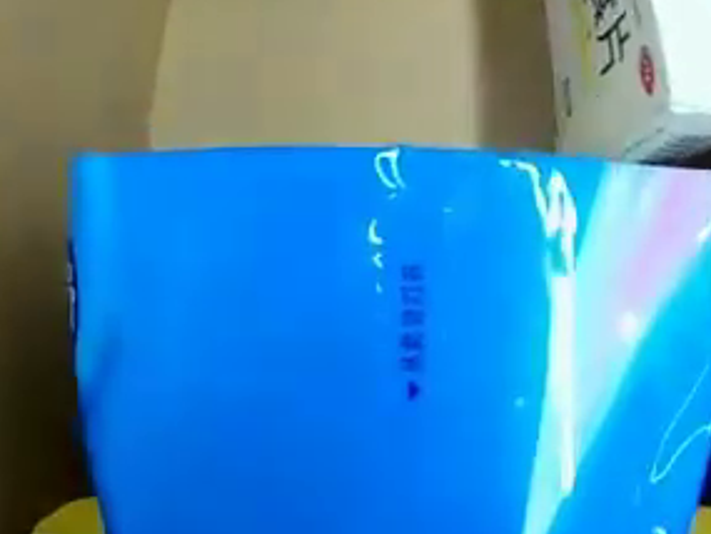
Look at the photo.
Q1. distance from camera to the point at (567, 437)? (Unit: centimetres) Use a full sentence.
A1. The point at (567, 437) lies at roughly 5.8 cm from the camera.

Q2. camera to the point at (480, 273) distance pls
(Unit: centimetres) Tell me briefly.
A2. The depth of the point at (480, 273) is 5.7 cm.

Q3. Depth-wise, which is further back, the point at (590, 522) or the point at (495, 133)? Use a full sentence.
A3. Of the point at (590, 522) and the point at (495, 133), the one with the larger depth is the point at (495, 133).

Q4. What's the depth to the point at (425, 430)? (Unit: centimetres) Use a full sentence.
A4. The z-distance from the camera to the point at (425, 430) is 5.7 cm.

